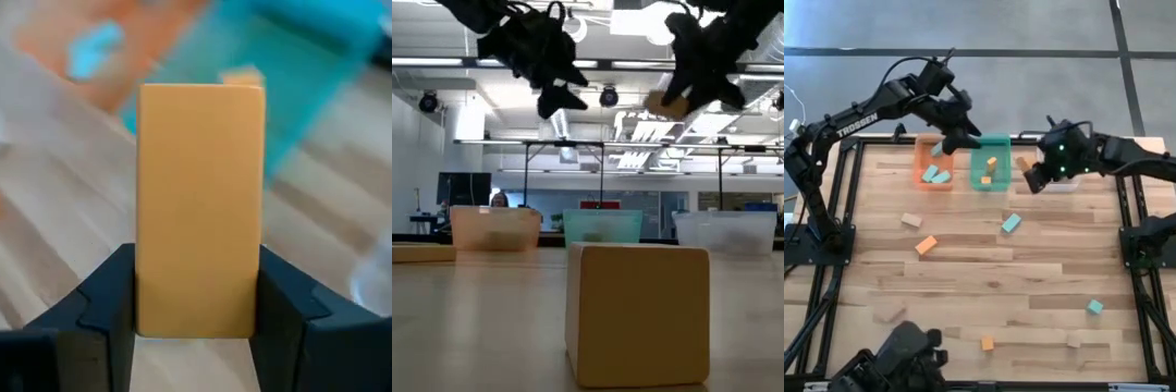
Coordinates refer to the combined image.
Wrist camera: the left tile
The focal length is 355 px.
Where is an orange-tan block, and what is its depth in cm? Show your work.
Position in the image: (200, 207)
Endpoints: (198, 336), (201, 84)
Apparent size = √((201 - 198)² + (336 - 84)²) = 252 px
True size ≈ 6.0 cm
Distance from the camera = focal length · true size / apparent size = 355 · 6.0 / 252 = 8.5 cm
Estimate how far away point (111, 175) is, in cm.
37.3
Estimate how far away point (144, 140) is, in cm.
8.3
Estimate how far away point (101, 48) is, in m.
0.43
